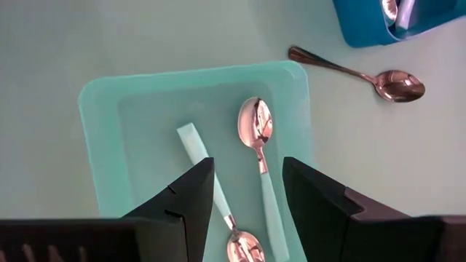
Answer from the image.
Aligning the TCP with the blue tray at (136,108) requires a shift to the left.
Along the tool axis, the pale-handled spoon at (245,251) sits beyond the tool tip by 9.9cm.
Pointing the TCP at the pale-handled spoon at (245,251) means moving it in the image down.
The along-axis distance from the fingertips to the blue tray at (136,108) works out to 14.3cm.
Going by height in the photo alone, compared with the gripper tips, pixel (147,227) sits lower.
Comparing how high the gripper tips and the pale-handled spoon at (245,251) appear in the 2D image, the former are higher.
